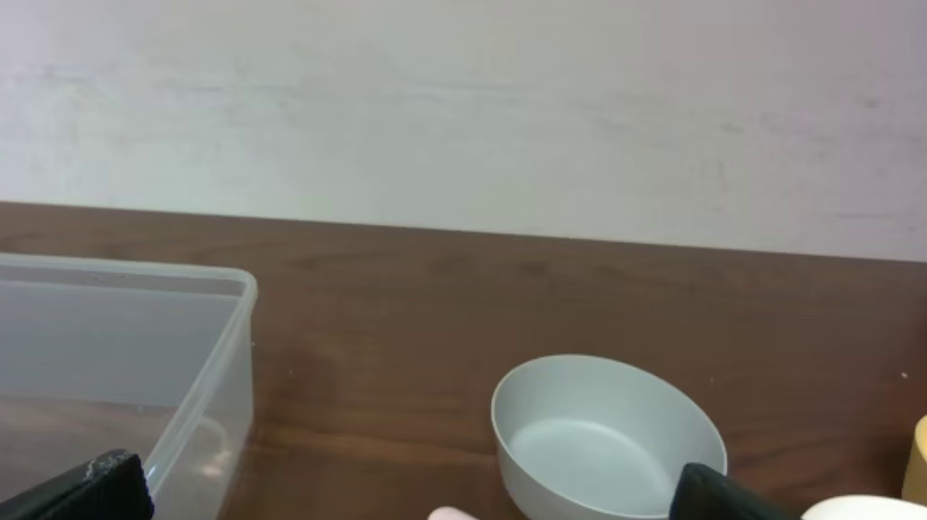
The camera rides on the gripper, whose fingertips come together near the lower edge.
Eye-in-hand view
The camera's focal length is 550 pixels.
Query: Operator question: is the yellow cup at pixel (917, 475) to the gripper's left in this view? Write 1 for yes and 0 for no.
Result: 0
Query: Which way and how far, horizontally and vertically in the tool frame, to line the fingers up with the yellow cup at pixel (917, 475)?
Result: right: 0.27 m, then down: 0.13 m
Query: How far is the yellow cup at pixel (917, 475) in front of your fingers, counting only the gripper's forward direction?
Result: 0.15 m
